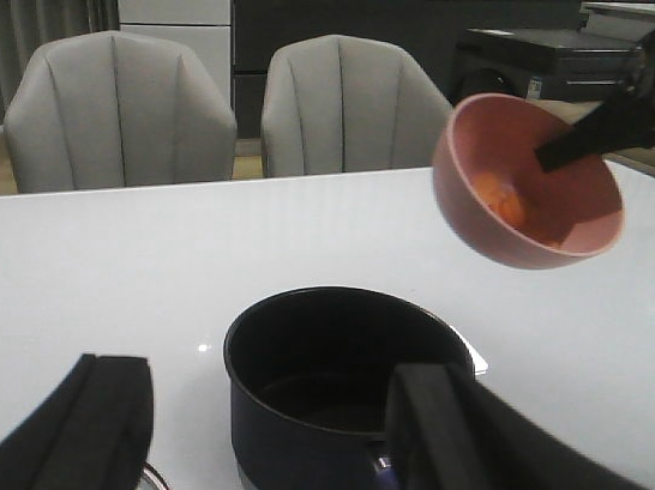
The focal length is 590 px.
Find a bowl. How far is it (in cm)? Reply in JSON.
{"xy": [530, 218], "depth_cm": 42.6}
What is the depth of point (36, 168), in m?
1.209
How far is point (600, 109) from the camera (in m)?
0.388
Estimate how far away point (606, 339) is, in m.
0.580
